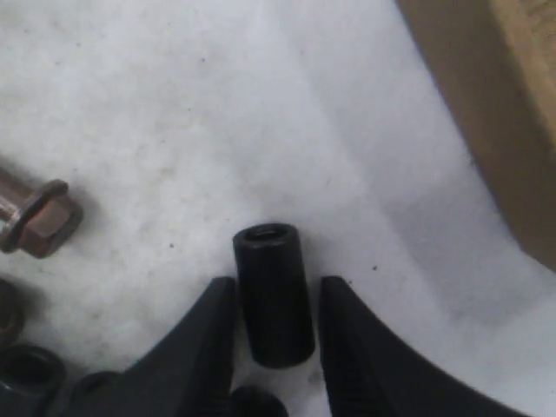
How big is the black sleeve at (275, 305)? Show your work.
Real span: about 3.7 cm
Edge pixels: (263, 224), (284, 366)
Apparent span = sqrt((284 - 263)^2 + (366 - 224)^2) = 144 px
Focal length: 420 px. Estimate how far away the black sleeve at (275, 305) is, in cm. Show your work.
Depth = focal length * real span / apparent span = 420 * 3.7 / 144 = 10.8 cm
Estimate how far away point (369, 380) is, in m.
0.070
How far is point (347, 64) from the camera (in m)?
0.112
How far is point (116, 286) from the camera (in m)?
0.116
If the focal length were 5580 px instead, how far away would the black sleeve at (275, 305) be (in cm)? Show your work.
Depth = focal length * real span / apparent span = 5580 * 3.7 / 144 = 143.4 cm
